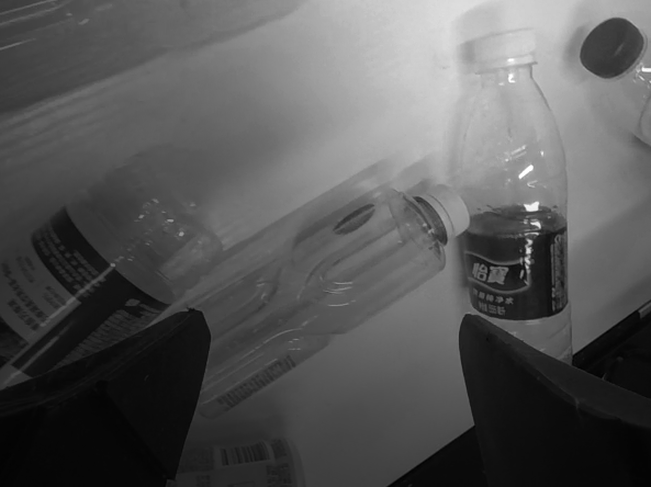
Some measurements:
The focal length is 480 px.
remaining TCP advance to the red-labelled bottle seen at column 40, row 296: 23mm
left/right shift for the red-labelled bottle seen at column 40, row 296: 113mm left
